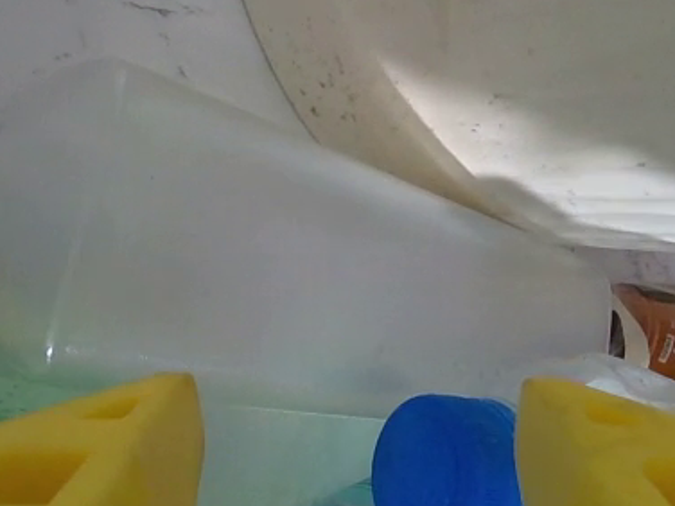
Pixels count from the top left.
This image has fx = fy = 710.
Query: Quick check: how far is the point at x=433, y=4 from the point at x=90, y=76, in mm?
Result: 72 millimetres
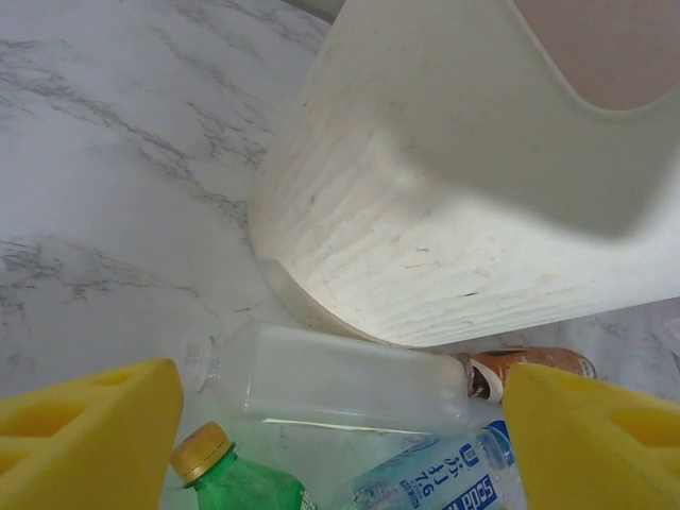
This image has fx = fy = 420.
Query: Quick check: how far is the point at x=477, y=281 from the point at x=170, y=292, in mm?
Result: 199 millimetres
